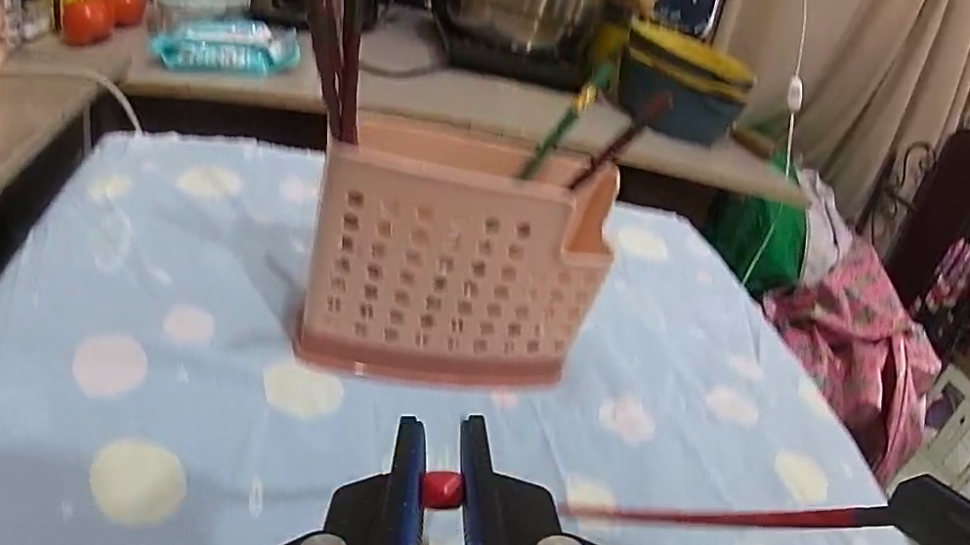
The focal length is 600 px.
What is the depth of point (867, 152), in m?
1.175
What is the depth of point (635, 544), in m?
0.311
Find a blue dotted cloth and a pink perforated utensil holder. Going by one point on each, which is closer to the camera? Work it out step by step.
Blue dotted cloth: pixel (123, 416), depth: about 29.8 cm
Pink perforated utensil holder: pixel (448, 271), depth: about 34.2 cm
Depths: 29.8 < 34.2
Closer to the camera: blue dotted cloth
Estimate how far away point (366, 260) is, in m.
0.334
